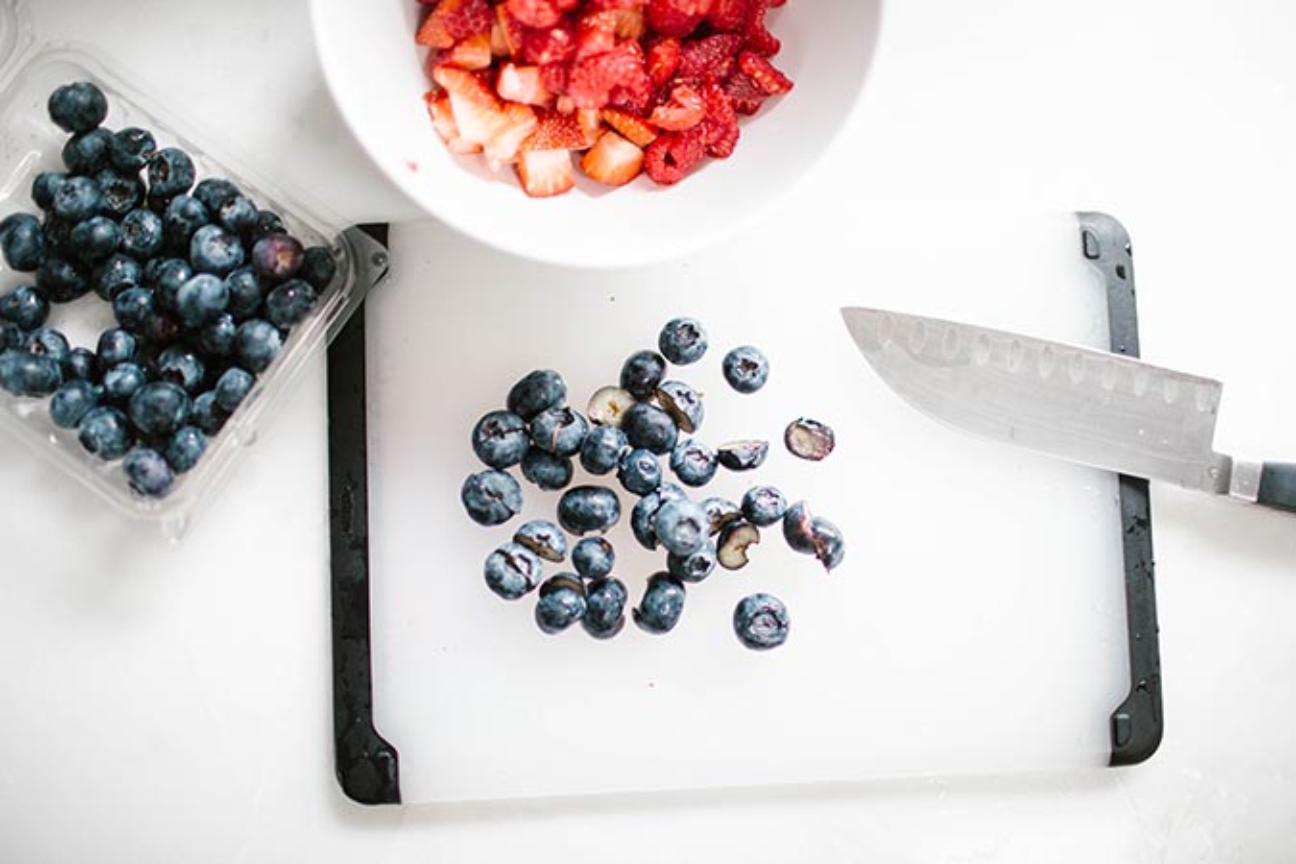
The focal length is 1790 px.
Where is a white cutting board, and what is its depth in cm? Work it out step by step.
Pixel: (903, 490)
Endpoints: (373, 525), (1116, 530)
Apparent span = √((1116 - 373)² + (530 - 525)²) = 743 px
Real span ≈ 24.0 cm
Distance from the camera = focal length · real span / apparent span = 1790 · 24.0 / 743 = 57.8 cm
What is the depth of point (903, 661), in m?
0.583
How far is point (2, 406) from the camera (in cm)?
54.2
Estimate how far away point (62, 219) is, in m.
0.543
